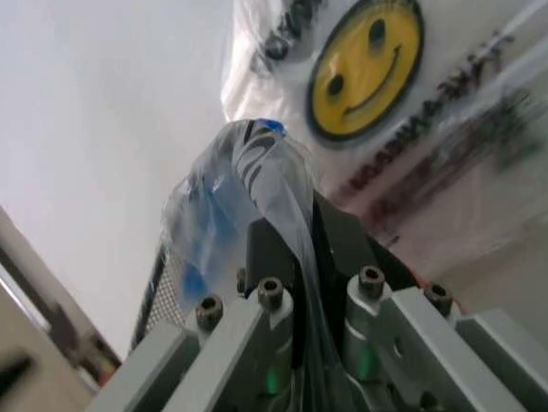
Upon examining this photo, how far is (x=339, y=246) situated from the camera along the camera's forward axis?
4.14 inches

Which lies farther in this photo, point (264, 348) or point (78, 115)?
point (78, 115)

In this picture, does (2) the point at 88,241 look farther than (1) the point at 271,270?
Yes

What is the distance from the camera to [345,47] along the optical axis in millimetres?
325

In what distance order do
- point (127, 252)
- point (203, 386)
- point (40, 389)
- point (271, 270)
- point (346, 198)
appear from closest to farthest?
point (203, 386) → point (271, 270) → point (346, 198) → point (127, 252) → point (40, 389)

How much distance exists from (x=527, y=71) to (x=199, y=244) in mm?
287

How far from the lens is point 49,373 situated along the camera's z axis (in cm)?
156.2

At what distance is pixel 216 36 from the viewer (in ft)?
1.280

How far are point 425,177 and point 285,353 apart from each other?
29.2 centimetres

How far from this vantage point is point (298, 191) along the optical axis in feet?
0.411

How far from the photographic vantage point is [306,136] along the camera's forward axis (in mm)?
355

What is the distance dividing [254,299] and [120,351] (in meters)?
0.814

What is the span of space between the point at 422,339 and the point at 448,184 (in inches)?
11.58

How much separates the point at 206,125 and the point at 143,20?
0.455 feet

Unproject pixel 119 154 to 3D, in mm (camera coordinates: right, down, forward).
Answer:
(-271, -68, 524)

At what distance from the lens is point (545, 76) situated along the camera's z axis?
0.841 feet

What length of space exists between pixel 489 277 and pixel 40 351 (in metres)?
2.005

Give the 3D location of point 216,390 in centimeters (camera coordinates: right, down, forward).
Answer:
(-1.2, 2.8, 6.0)

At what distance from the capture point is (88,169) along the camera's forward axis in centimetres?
56.6

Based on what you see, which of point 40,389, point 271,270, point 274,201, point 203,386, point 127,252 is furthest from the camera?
point 40,389

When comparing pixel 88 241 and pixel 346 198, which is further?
pixel 88 241

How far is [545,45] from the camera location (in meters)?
0.250

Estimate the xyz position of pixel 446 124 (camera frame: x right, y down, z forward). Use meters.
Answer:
(0.171, -0.060, 0.307)
